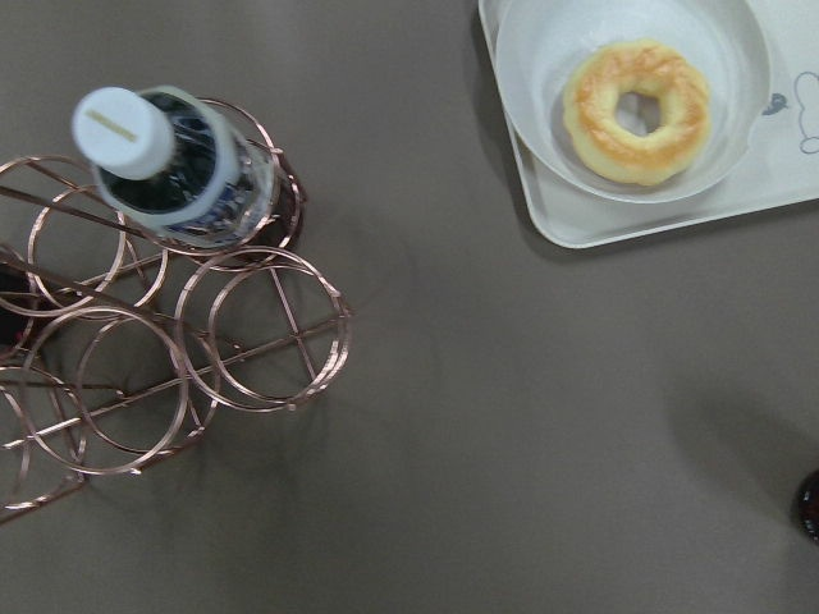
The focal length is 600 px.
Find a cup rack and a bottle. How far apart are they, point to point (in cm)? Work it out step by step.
Cup rack: at (104, 415), depth ≈ 41.9 cm
Bottle: at (172, 165), depth ≈ 23.6 cm
Gap across the image ≈ 17.8 cm
Depth gap = 41.9 - 23.6 = 18.3 cm
Total distance = √(gap across the image² + depth gap²) = √(17.8² + 18.3²) = 25.5 cm
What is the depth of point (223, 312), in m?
0.427
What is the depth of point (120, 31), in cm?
44.0
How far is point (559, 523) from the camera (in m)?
0.420
